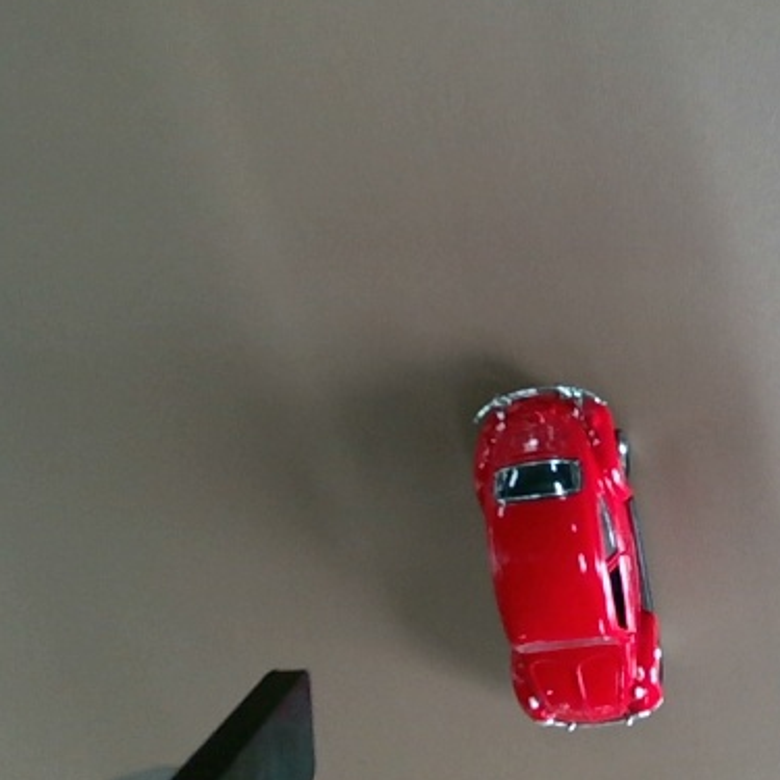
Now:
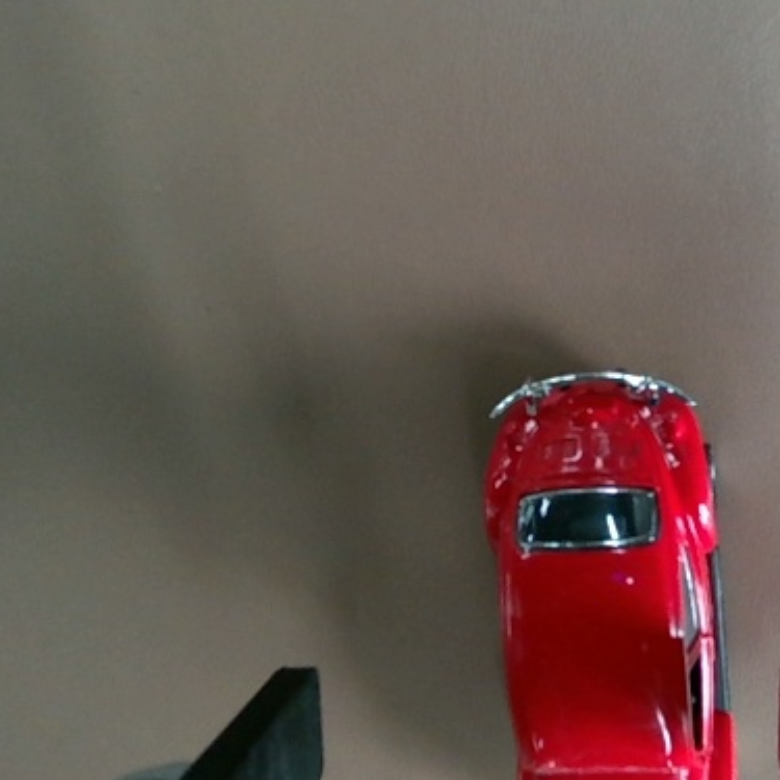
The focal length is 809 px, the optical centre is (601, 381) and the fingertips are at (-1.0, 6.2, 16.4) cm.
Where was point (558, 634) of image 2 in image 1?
[527, 557]
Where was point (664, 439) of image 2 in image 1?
[587, 428]
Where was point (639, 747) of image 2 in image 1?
[587, 629]
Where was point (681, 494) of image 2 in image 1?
[598, 462]
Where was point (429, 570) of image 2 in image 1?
[436, 524]
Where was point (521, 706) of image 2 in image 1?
[506, 608]
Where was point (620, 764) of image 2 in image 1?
[576, 641]
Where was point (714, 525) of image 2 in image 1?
[626, 481]
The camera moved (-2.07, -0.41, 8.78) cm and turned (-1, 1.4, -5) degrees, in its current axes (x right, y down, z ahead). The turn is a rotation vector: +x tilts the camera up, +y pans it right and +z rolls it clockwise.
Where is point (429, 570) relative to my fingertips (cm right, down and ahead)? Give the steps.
Match in image 1: (436, 524)
Lens distortion: small
Without the rotation = (436, 524) rotated by (1, -1.4, 5) degrees = (405, 494)
Shift in y = 494 − 570 = -76 px
Pixels from centre = 494 − 381 = 113 px
Depth = (focal length × move down − pixels from centre × move ahead) / shift = (809 × (-0.41) − 113 × 8.78) / (-76) = (-331.69 − 992.14) / (-76) = -1323.83 / (-76) = 17.4 cm
Right of the camera = (x − centre x) × depth / focal length = (429 − 601) × 17.4 / 809 = -3.7 cm
Down from the camera = (y − centre y) × depth / focal length = (570 − 381) × 17.4 / 809 = 4.1 cm
Offset = (right, down, depth) − fingertips = (-3.7, 4.1, 17.4) − (-1.0, 6.2, 16.4) = (-2.7, -2.1, 1.0) cm
Would the fingertips close on that exact spot? no
